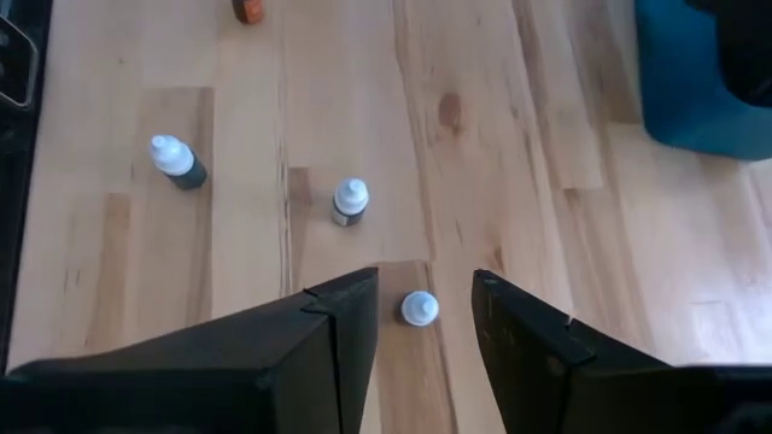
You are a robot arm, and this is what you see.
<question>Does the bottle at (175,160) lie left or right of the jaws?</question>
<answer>From what I can see, left.</answer>
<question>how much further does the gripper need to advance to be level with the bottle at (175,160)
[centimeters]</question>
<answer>10 centimeters forward.</answer>
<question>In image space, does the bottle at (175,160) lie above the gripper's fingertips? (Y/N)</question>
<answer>Y.</answer>
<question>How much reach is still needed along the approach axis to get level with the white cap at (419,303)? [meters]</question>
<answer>That'd be 0.07 meters.</answer>
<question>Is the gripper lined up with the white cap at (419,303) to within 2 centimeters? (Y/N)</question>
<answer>N</answer>
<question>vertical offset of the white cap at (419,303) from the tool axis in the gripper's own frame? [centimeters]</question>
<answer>Move the gripper 5 centimeters down.</answer>
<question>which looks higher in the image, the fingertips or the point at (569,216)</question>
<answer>In the image, the point at (569,216) appears higher than the fingertips.</answer>
